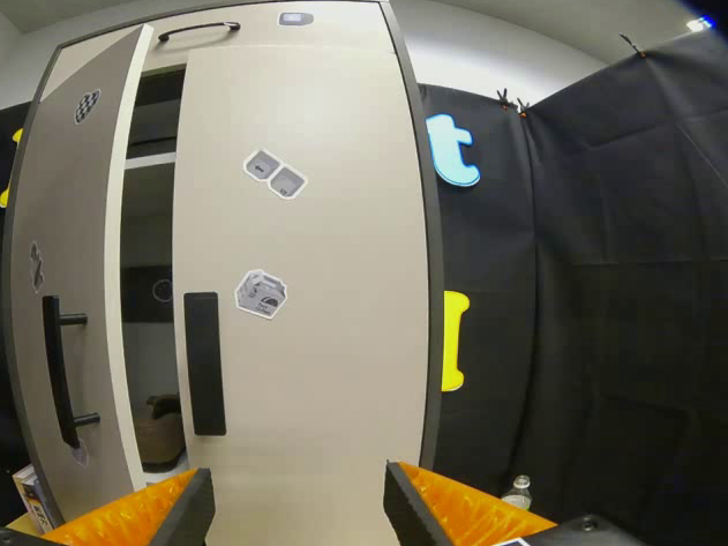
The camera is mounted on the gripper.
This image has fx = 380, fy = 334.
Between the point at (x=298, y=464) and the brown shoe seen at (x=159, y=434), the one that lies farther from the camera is the brown shoe seen at (x=159, y=434).
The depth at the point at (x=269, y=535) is 13in.
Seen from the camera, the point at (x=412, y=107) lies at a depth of 16in.
